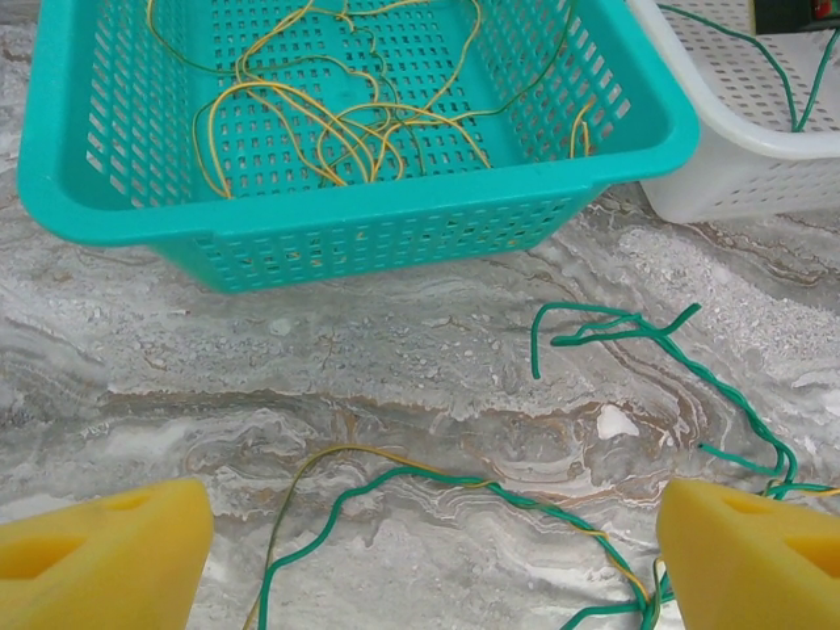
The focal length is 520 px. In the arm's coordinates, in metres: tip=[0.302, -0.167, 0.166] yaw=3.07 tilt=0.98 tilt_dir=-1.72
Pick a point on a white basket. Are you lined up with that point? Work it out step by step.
White basket: at (735, 172)
Spot straight below the gripper: (396, 571)
Offset right in the image: about 0.158 m
Offset up in the image: about 0.171 m
Image right, in the arm's axes = (cos(yaw), sin(yaw)) = (cos(3.07), sin(3.07)) = (-0.997, 0.072)
Image up, in the arm's axes = (-sin(yaw), cos(yaw)) = (-0.072, -0.997)
Move = offset right * image right + offset up * image up = 0.158 * (-0.997, 0.072) + 0.171 * (-0.072, -0.997) = (-0.170, -0.159) m
New position = tip + move = (0.302, -0.167) + (-0.170, -0.159) = (0.132, -0.326) m
Distance to move = sqrt((-0.170)^2 + (-0.159)^2) = 0.233 m
Lined up (within 0.02 m)? 0.233 >= 0.02, so no
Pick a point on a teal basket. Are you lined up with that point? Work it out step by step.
Teal basket: at (356, 197)
Spot straight below the gripper: (396, 571)
Offset right in the image: about -0.023 m
Offset up in the image: about 0.110 m
Image right, in the arm's axes = (cos(yaw), sin(yaw)) = (cos(3.07), sin(3.07)) = (-0.997, 0.072)
Image up, in the arm's axes = (-sin(yaw), cos(yaw)) = (-0.072, -0.997)
Move = offset right * image right + offset up * image up = -0.023 * (-0.997, 0.072) + 0.110 * (-0.072, -0.997) = (0.015, -0.111) m
New position = tip + move = (0.302, -0.167) + (0.015, -0.111) = (0.317, -0.278) m
Distance to move = sqrt(0.015^2 + (-0.111)^2) = 0.112 m
Lined up (within 0.02 m)? 0.112 >= 0.02, so no
